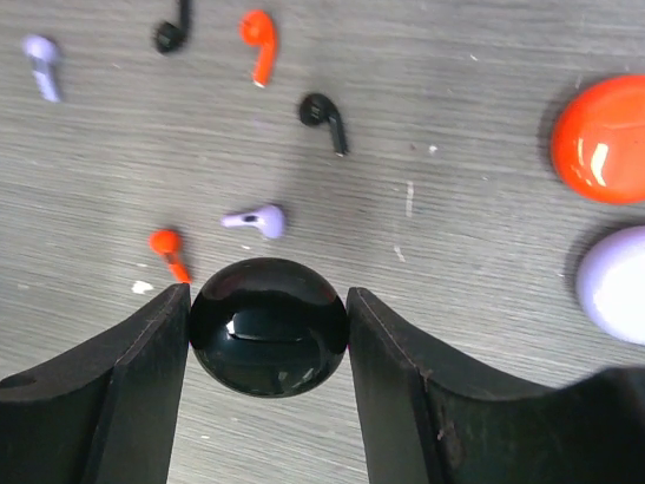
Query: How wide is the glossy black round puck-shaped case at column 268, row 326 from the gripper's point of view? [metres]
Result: about 0.047 m
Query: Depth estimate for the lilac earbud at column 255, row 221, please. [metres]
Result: about 0.224 m
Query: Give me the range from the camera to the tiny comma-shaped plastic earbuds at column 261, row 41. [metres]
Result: about 0.213 m
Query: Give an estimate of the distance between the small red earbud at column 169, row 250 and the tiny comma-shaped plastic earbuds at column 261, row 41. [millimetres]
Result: about 112 mm
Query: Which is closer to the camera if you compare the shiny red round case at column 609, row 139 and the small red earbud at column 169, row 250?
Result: the shiny red round case
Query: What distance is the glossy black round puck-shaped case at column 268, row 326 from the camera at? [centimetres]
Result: about 12.9 cm
